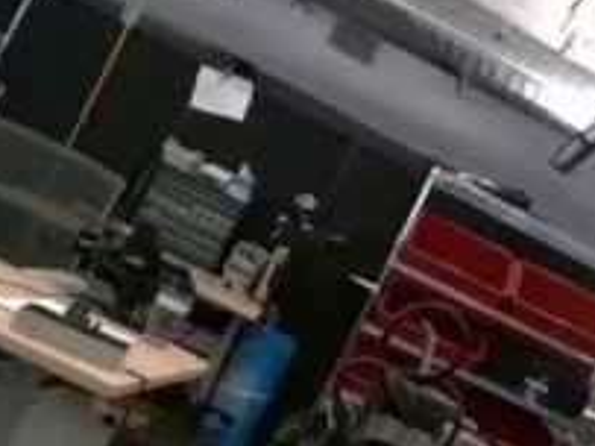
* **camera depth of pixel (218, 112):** 4.6 meters
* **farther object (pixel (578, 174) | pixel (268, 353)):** pixel (578, 174)
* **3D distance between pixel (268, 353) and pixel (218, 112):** 1.2 meters
